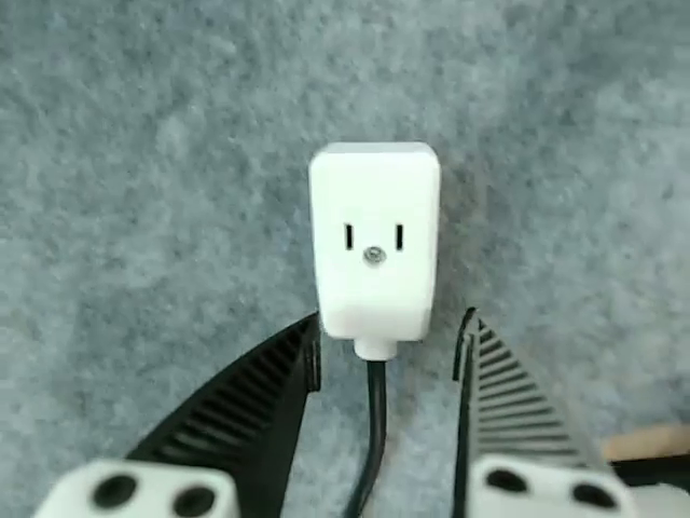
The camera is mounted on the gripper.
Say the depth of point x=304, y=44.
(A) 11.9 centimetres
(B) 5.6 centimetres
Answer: (A) 11.9 centimetres
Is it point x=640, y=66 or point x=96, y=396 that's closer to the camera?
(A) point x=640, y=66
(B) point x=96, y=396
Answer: (A) point x=640, y=66
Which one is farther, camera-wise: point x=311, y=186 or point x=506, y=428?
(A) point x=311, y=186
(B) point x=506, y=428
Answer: (A) point x=311, y=186
